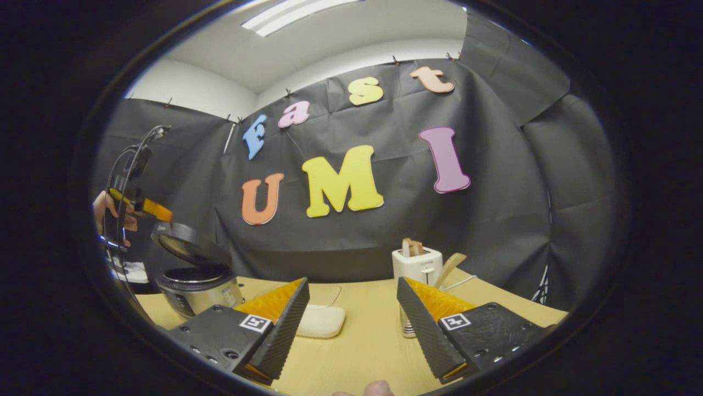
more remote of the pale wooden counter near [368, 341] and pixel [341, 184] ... pixel [341, 184]
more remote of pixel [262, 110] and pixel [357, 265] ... pixel [262, 110]
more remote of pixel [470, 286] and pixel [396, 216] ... pixel [396, 216]
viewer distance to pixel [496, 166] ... 22 inches
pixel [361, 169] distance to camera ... 30 inches
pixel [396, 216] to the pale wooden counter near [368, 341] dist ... 21 inches
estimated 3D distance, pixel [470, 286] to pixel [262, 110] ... 70 inches
